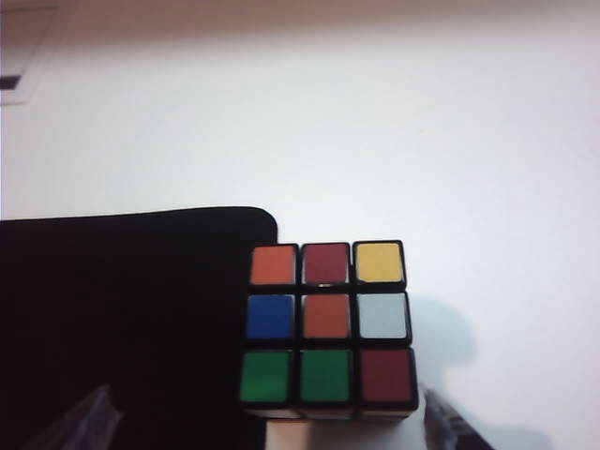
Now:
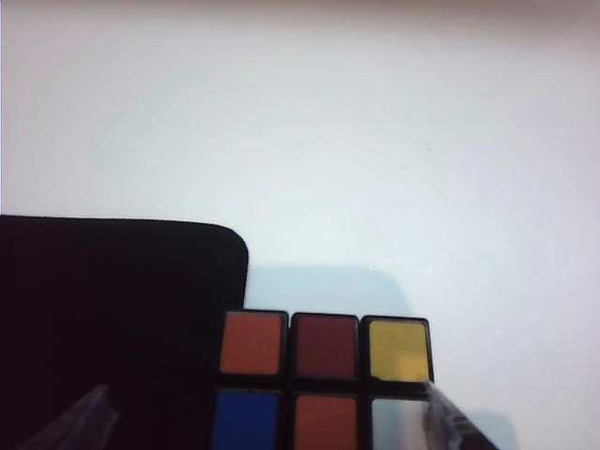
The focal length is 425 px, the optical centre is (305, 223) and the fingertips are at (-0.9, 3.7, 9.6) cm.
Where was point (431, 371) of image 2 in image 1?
[404, 274]
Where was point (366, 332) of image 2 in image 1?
[355, 252]
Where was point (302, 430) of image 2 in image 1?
[310, 317]
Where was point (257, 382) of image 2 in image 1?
[276, 289]
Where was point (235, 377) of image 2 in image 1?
[262, 286]
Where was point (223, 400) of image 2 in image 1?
[253, 301]
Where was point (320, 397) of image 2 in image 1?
[322, 295]
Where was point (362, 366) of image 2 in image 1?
[352, 274]
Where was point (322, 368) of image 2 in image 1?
[324, 277]
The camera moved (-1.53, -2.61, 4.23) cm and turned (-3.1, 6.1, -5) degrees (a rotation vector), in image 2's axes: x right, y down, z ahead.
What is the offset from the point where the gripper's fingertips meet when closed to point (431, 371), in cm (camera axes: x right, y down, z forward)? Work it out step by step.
In image 1: (404, 274)
Lens distortion: small
With the camera's turn undone = (404, 274) rotated by (3.1, -6.1, 5) degrees = (353, 256)
Parallax in y = 256 - 371 = -115 px
Pixels from centre = 256 - 223 = 33 px
Depth = (focal length * move down - pixels from centre * move ahead) / parallax = (425 * (-2.61) - 33 * 4.23) / (-115) = (-1109.25 - 139.59) / (-115) = -1248.84 / (-115) = 10.9 cm
Right of the camera = (x - centre x) * depth / focal length = (431 - 305) * 10.9 / 425 = 3.2 cm
Down from the camera = (y - centre y) * depth / focal length = (371 - 223) * 10.9 / 425 = 3.8 cm
Offset = (right, down, depth) - fingertips = (3.2, 3.8, 10.9) - (-0.9, 3.7, 9.6) = (4.1, 0.1, 1.3) cm
Between the fingers? maybe
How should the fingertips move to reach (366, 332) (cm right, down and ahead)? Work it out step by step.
In image 1: (355, 252)
Lens distortion: small
With the camera's turn undone = (355, 252) rotated by (3.1, -6.1, 5) degrees = (308, 231)
Parallax in y = 231 - 332 = -101 px
Pixels from centre = 231 - 223 = 8 px
Depth = (focal length * move down - pixels from centre * move ahead) / parallax = (425 * (-2.61) - 8 * 4.23) / (-101) = (-1109.25 - 33.84) / (-101) = -1143.09 / (-101) = 11.3 cm
Right of the camera = (x - centre x) * depth / focal length = (366 - 305) * 11.3 / 425 = 1.6 cm
Down from the camera = (y - centre y) * depth / focal length = (332 - 223) * 11.3 / 425 = 2.9 cm
Offset = (right, down, depth) - fingertips = (1.6, 2.9, 11.3) - (-0.9, 3.7, 9.6) = (2.5, -0.8, 1.7) cm
Between the fingers? no
